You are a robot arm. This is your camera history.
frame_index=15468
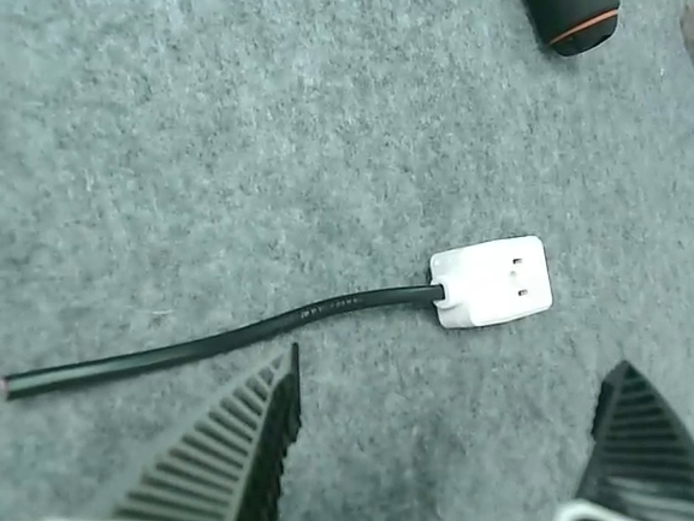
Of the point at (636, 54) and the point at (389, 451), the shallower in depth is the point at (389, 451).
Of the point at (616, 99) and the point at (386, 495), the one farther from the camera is the point at (616, 99).
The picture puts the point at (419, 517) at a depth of 18.3 centimeters.
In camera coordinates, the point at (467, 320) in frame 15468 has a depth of 18.5 centimeters.
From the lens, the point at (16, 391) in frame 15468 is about 12.1 centimeters away.
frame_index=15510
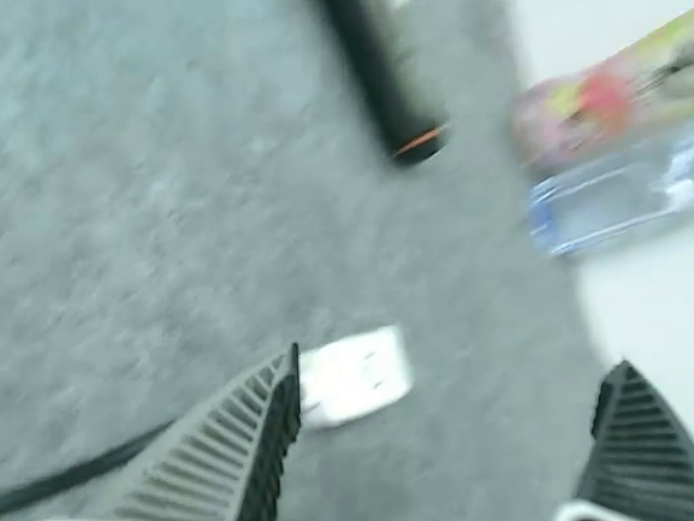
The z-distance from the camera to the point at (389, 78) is 28.6 centimeters.
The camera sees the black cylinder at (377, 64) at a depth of 28.6 centimeters.
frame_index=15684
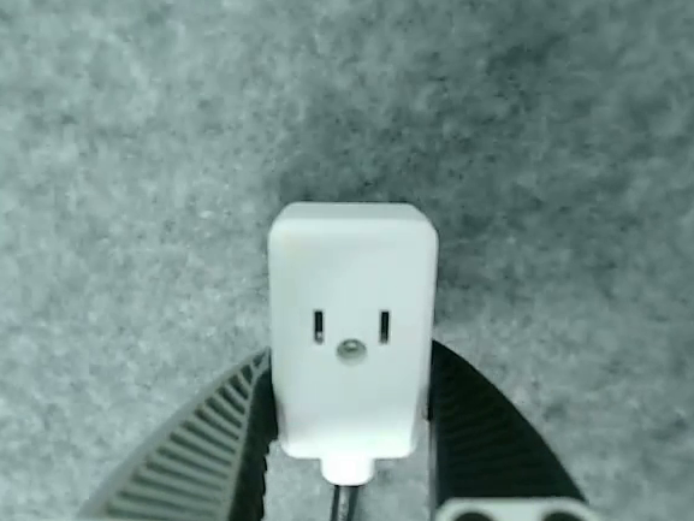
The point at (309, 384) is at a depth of 11.0 centimeters.
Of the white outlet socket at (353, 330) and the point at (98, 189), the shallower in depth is the white outlet socket at (353, 330).
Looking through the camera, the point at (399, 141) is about 12.5 centimeters away.
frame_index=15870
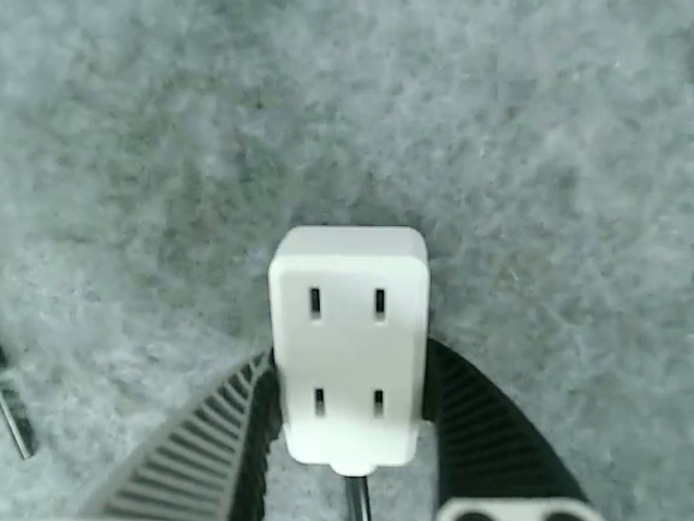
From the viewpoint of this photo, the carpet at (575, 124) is 10.9 centimeters away.
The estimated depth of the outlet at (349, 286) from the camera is 10.1 centimeters.
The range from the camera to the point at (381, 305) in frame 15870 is 10.4 centimeters.
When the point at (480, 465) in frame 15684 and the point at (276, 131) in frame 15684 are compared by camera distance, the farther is the point at (276, 131) in frame 15684.
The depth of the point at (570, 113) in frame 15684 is 12.1 centimeters.
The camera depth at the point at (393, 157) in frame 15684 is 12.6 centimeters.
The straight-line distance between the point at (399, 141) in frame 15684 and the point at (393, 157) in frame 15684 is 0.4 centimeters.
